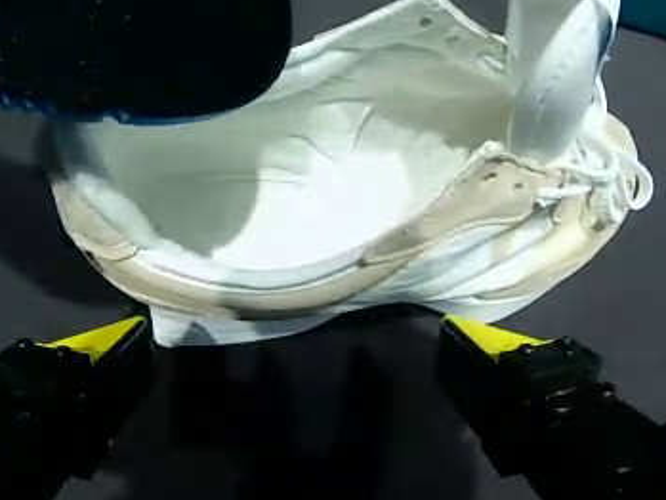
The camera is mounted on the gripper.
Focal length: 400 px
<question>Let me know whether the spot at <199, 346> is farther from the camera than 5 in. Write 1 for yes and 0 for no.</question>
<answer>1</answer>
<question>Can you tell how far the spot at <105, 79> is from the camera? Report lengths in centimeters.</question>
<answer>5.3</answer>
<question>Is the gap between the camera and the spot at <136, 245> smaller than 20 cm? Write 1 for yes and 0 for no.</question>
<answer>1</answer>
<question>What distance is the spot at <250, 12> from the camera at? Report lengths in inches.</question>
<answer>2.8</answer>
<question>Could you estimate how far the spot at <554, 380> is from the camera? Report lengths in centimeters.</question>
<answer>7.1</answer>
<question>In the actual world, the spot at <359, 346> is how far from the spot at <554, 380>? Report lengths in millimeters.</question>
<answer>126</answer>
